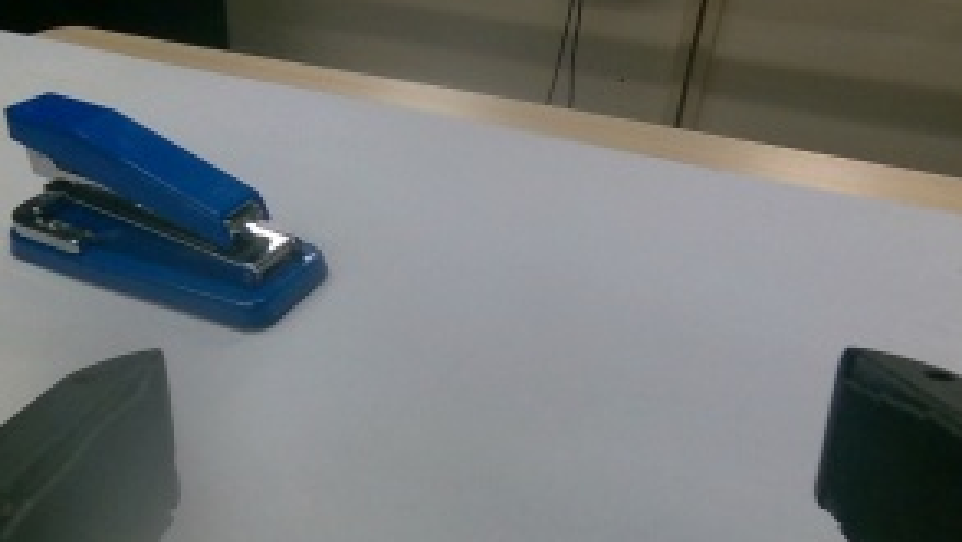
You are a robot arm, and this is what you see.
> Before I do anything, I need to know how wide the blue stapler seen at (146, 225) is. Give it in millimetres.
58
